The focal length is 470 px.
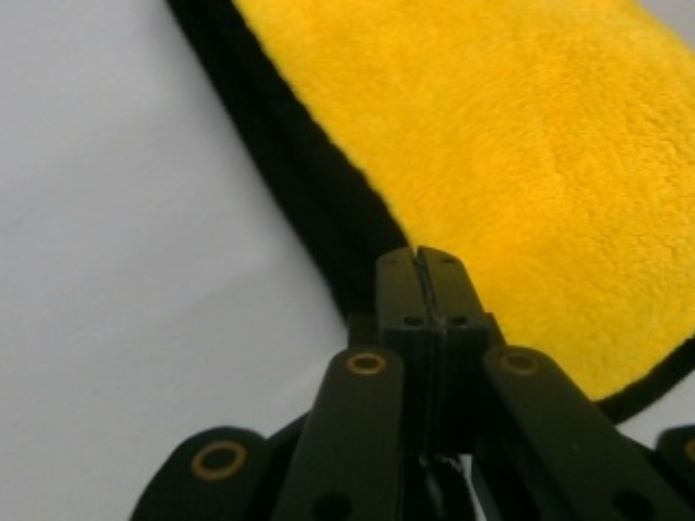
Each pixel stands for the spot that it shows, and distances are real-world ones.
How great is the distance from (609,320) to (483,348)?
0.270 feet

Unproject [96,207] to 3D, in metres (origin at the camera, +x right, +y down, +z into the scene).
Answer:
(-0.075, -0.016, 0.145)

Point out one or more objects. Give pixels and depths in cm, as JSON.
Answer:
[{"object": "cloth", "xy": [583, 163], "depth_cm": 16.4}]

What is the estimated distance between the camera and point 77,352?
12.9cm

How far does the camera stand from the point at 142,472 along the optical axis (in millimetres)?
119

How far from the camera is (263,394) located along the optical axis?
128 millimetres

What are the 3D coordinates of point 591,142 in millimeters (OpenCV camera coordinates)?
(89, -43, 168)

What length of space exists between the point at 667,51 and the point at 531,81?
63 millimetres

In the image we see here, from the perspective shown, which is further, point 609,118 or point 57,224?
point 609,118

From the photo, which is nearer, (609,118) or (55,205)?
(55,205)

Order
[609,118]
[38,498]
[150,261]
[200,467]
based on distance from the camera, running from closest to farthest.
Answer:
[200,467]
[38,498]
[150,261]
[609,118]

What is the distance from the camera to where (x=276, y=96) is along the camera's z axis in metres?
0.165

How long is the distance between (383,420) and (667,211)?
0.147 meters

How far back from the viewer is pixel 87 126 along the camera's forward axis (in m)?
0.155

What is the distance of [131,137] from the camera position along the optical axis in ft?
0.508

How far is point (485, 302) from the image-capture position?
0.136m

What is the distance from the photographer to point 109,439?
121 millimetres

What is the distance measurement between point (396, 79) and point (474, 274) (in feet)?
0.261
